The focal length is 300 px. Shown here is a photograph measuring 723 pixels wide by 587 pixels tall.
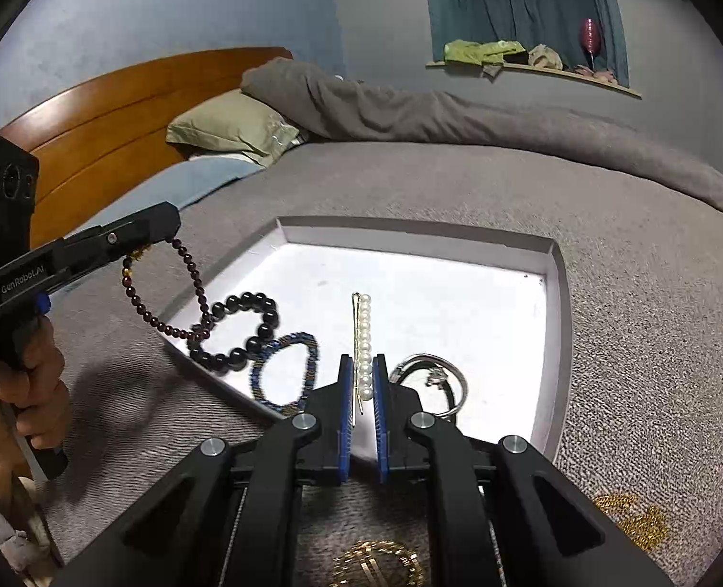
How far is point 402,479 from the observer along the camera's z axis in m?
0.07

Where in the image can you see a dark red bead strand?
[172,310]

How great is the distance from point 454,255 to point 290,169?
0.57 meters

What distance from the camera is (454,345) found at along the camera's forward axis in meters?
0.18

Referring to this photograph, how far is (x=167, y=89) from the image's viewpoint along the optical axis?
0.73 meters

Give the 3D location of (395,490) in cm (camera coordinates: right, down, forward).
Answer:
(1.6, 9.5, 11.8)

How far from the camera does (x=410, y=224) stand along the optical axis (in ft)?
0.83

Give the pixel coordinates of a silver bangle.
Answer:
(435,382)

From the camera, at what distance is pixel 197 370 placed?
0.20m

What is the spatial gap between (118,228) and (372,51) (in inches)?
95.34

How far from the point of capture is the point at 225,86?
0.97m

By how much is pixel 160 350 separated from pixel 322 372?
0.547 feet

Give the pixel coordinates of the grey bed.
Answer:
[651,363]

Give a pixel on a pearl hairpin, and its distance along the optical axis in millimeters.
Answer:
(364, 343), 130 millimeters

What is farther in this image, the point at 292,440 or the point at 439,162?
the point at 439,162

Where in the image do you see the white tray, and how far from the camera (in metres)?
(553, 324), 0.163 metres

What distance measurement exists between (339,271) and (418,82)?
2.18 meters

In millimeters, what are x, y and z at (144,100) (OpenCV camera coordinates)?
(-792, -708, 672)

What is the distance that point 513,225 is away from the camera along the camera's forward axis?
12.12 inches

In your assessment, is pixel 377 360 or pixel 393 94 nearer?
pixel 377 360

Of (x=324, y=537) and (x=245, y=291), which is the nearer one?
(x=324, y=537)

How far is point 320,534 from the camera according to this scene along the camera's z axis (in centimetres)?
10.3
